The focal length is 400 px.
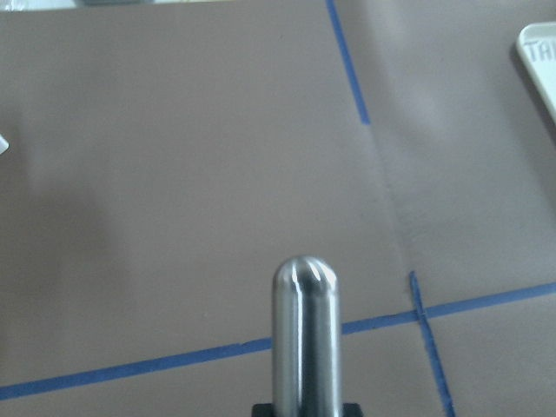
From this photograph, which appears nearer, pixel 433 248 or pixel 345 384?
pixel 345 384

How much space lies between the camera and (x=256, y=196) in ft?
1.309

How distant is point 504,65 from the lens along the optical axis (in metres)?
0.500

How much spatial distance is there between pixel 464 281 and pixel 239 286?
0.215 meters

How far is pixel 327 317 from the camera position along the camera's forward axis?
170 millimetres

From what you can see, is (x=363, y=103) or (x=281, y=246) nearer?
(x=281, y=246)

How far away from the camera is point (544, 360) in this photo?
36.8 cm

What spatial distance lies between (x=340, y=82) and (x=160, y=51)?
0.206 meters

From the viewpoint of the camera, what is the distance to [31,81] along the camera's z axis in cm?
42.0

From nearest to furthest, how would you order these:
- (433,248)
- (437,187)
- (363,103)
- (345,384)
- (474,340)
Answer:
(345,384) < (474,340) < (433,248) < (437,187) < (363,103)

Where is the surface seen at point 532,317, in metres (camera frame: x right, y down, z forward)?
(0.241, 0.101, 0.382)

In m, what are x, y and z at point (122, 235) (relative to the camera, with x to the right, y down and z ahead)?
(-0.143, 0.023, 0.370)

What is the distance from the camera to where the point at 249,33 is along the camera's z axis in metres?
0.475

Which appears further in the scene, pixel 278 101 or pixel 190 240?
pixel 278 101

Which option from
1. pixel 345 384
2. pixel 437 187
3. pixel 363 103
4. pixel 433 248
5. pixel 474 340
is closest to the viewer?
pixel 345 384

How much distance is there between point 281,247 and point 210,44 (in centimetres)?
25.1

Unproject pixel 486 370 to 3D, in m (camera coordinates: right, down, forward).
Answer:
(0.185, 0.142, 0.359)

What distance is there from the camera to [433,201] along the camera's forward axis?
1.371 feet

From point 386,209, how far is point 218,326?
199mm

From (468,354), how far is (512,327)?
0.177 ft

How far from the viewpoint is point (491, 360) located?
0.362 m

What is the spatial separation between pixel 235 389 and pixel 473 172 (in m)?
0.327

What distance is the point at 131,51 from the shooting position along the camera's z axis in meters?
0.447
